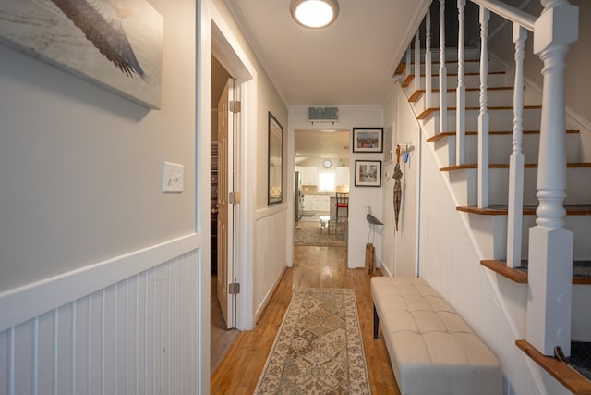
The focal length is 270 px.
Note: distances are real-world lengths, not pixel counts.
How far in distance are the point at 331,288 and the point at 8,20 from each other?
10.6 feet

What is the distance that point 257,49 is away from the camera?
91.9 inches

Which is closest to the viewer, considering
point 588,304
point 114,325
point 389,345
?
point 114,325

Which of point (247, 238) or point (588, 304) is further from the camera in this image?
point (247, 238)

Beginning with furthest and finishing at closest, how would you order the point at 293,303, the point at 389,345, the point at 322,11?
1. the point at 293,303
2. the point at 322,11
3. the point at 389,345

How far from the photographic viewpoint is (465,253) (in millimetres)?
1534

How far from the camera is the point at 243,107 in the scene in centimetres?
218

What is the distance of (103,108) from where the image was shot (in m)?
0.77

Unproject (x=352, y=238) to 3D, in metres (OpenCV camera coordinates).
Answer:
(0.87, 0.62, 4.09)

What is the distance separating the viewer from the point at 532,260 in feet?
3.14

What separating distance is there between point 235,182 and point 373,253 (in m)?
2.45

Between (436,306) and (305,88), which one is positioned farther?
(305,88)

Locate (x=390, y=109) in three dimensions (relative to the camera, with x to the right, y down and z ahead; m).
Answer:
(1.25, -1.16, 3.54)

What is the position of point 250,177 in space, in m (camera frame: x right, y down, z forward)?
(-0.37, -0.17, 2.21)

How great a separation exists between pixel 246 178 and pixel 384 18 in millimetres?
1572

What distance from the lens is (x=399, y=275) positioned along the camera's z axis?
9.60ft

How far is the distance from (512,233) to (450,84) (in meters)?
1.77

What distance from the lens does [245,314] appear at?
2252 millimetres

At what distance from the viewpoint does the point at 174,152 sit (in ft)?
3.71

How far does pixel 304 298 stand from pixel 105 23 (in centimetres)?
276

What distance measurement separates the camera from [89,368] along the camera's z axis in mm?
735

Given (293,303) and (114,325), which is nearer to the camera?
(114,325)

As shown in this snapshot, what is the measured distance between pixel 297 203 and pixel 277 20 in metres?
8.50
